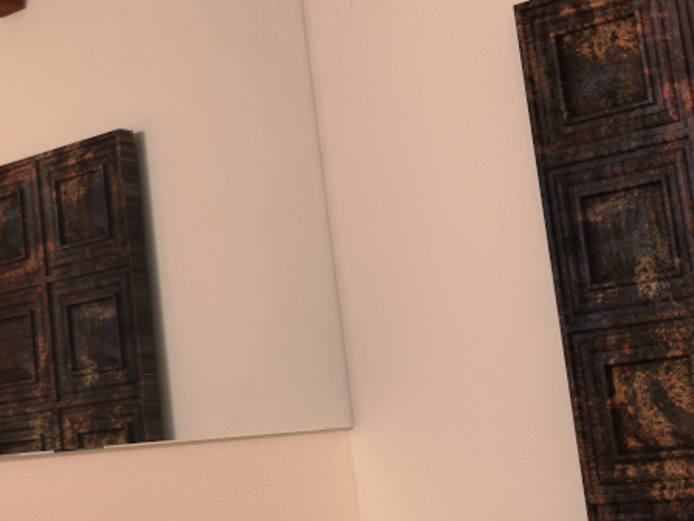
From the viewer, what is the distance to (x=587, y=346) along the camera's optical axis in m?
2.52

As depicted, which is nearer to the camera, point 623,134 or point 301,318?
point 623,134

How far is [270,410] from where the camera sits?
8.94ft

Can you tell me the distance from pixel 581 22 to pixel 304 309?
817 mm

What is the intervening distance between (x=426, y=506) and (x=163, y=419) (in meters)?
0.63

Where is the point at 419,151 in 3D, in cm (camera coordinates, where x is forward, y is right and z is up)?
(286, 15, 23)

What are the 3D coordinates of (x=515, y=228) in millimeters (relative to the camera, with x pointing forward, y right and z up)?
(2706, 333, 63)

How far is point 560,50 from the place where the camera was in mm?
2614

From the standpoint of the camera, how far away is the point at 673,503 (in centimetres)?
242

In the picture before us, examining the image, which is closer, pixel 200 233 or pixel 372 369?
pixel 200 233

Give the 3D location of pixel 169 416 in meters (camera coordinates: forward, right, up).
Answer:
(2.51, -0.32, -0.28)

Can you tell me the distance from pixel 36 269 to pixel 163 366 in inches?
12.6

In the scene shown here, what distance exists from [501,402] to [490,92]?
62 centimetres

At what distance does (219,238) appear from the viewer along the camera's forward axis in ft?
8.87

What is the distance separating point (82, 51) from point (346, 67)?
679mm

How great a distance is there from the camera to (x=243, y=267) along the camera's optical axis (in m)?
2.74

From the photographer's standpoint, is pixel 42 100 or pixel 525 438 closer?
pixel 42 100

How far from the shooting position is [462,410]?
2.76 meters

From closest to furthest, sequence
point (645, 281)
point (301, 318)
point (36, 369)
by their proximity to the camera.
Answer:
point (36, 369), point (645, 281), point (301, 318)

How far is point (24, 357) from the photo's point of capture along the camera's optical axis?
2.28m

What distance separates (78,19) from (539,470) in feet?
3.99

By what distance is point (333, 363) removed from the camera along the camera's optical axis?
2908 mm

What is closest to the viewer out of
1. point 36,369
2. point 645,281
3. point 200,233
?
point 36,369
